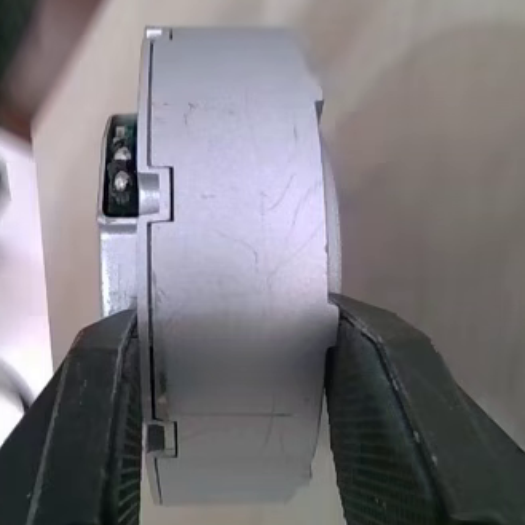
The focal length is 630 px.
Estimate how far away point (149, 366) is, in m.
0.09
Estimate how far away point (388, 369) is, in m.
0.07
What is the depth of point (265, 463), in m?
0.10
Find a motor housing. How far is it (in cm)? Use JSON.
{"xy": [232, 265], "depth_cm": 8.9}
